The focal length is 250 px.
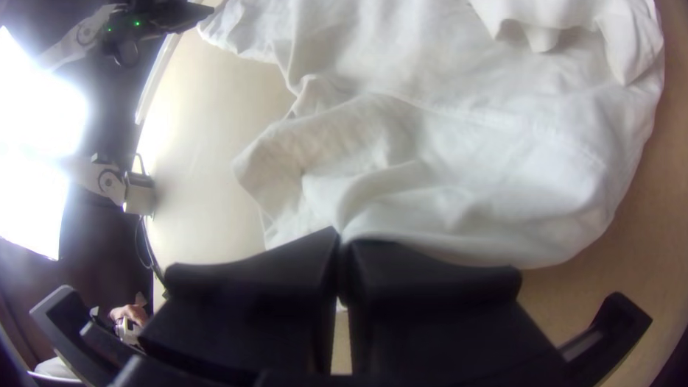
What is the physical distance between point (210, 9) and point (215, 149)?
0.263 m

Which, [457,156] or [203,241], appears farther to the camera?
[203,241]

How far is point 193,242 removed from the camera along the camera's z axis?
0.268m

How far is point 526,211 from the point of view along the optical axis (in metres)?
0.094

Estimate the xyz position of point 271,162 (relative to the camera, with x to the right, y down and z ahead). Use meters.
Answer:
(-0.046, -0.019, 0.154)

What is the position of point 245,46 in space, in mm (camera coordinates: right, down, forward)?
(-115, -167, 240)

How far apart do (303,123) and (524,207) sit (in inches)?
5.02

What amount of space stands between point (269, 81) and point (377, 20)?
0.122 metres

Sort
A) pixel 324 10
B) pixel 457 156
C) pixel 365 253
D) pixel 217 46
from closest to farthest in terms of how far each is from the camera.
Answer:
pixel 365 253 < pixel 457 156 < pixel 324 10 < pixel 217 46

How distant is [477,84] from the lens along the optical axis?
112 mm

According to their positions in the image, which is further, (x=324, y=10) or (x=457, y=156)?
(x=324, y=10)

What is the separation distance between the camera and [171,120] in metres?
0.367

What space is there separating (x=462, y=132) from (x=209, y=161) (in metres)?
0.261

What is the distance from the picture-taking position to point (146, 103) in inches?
19.72

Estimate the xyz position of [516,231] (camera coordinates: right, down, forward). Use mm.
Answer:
(79, 20, 97)

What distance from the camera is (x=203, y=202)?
0.260 metres

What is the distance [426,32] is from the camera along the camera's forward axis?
129mm

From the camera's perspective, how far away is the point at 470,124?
4.54 inches

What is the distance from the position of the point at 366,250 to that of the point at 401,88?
10.1 cm

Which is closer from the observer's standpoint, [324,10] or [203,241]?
[324,10]

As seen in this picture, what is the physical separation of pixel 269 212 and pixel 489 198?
138 mm

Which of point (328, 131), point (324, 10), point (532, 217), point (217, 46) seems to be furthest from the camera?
point (217, 46)

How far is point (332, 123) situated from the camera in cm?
14.3
